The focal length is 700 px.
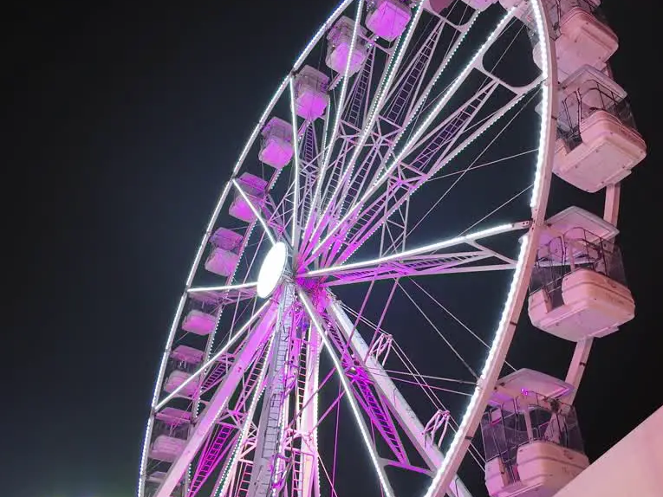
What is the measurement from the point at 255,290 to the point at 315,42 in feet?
16.0

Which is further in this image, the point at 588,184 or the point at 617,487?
the point at 588,184

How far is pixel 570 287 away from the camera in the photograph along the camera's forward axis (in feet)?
25.4

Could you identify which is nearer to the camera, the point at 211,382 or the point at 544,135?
the point at 544,135

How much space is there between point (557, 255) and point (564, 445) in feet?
7.10

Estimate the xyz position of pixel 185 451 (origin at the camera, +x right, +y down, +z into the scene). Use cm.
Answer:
(-225, 315, 1087)

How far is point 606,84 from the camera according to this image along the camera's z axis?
8.84 m

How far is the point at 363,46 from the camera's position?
12.6 meters

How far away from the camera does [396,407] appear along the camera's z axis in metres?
8.81

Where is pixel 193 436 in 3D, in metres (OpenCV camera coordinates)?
(-2.13, 2.92, 10.89)

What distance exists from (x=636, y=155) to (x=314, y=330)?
5.12 meters

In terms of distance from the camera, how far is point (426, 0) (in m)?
10.5

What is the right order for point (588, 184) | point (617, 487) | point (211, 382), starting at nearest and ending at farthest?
point (617, 487)
point (588, 184)
point (211, 382)

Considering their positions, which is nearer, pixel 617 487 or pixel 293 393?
pixel 617 487

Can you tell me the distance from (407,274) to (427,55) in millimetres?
4033

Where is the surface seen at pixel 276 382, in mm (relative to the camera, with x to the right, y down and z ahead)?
(-699, 1694, 8853)

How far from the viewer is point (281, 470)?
833cm

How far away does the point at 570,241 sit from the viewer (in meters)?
8.05

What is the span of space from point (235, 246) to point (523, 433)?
8.98m

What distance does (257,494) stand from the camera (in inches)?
309

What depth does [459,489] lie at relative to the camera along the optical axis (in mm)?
9203

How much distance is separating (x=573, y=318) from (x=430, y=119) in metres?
3.48

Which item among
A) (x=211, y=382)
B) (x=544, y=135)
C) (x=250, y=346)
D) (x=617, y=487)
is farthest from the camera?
(x=211, y=382)
